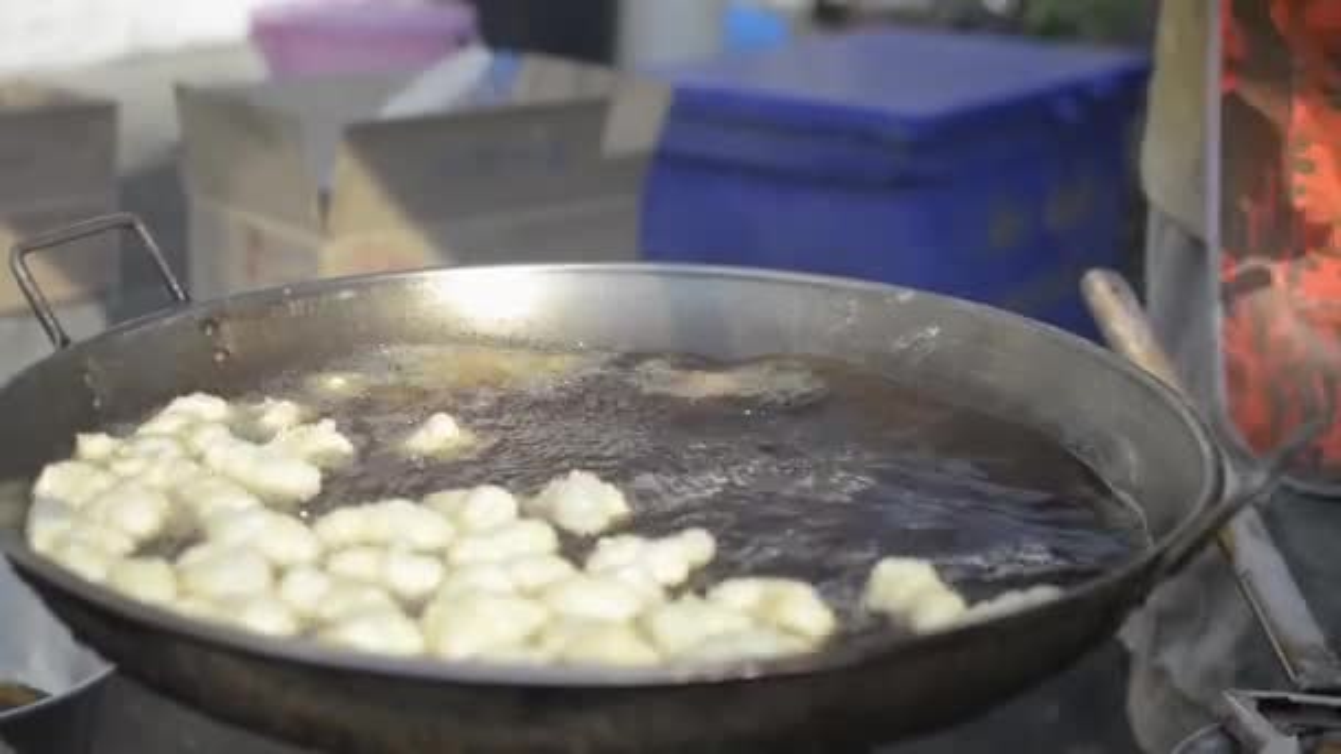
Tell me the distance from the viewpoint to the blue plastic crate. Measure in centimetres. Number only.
262
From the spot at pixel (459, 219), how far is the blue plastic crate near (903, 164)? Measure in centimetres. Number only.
53
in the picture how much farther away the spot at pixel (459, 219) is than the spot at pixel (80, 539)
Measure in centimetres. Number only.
109
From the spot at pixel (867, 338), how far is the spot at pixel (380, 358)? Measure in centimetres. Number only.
35
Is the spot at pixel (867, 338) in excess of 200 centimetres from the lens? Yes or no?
No
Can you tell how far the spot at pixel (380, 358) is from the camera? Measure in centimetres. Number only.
164
